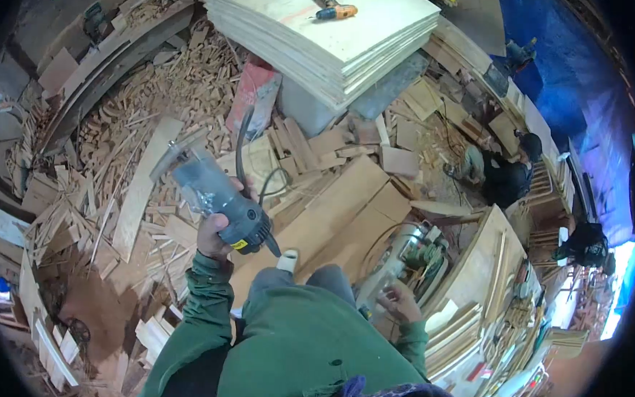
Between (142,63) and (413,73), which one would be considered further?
(142,63)

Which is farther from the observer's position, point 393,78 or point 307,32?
point 393,78

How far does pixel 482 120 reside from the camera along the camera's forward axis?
5.967ft

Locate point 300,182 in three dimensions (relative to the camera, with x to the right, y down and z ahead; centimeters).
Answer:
(-11.4, -11.1, 151.9)

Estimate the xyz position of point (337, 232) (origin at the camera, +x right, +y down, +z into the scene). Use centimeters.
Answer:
(12.5, 21.5, 138.8)

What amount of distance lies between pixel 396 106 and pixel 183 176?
1835 millimetres

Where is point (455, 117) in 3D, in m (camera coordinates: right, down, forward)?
(1.378, -0.776, 1.790)

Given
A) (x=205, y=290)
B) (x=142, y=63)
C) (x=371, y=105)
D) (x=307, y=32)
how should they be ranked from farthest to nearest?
1. (x=142, y=63)
2. (x=371, y=105)
3. (x=307, y=32)
4. (x=205, y=290)

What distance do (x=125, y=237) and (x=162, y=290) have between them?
0.549 m

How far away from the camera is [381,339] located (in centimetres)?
30.2

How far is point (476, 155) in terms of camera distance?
1.434 m

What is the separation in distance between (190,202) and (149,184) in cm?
161.5

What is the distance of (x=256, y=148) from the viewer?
149.8cm

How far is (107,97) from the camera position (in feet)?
4.398

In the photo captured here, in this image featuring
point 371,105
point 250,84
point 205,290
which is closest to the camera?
point 205,290

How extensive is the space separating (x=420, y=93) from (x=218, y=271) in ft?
7.005

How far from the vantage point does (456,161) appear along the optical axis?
1.790 meters

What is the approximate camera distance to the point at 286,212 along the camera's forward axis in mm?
1469

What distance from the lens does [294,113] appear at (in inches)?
58.31

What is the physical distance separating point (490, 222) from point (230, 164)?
160.2 centimetres

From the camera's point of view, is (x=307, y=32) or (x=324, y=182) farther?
(x=324, y=182)

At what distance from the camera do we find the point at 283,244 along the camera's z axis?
141.4cm

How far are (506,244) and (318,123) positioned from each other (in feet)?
4.661
